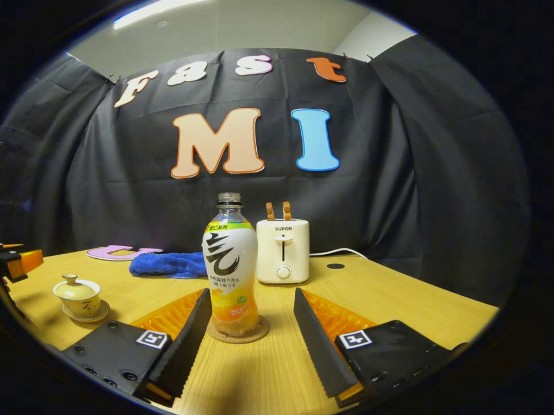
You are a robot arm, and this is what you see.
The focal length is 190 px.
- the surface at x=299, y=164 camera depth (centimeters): 87.2
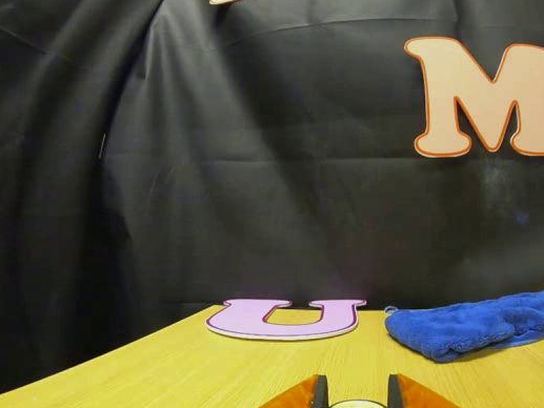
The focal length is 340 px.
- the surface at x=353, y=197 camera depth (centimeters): 79.4
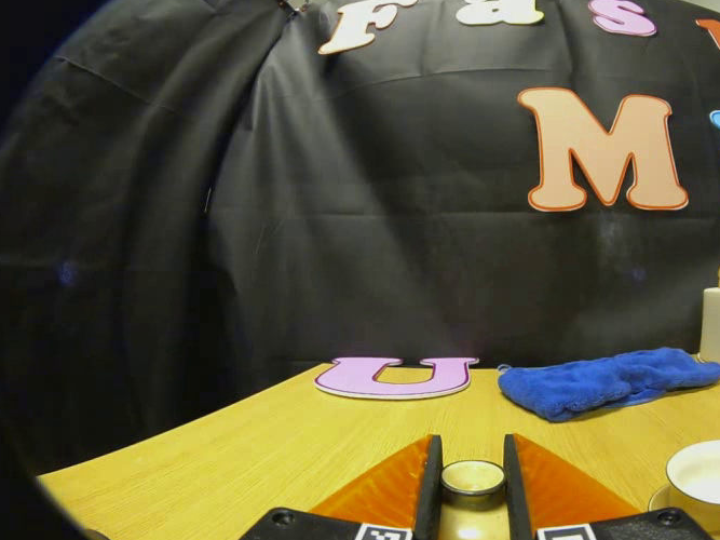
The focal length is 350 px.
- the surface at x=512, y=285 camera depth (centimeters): 73.1
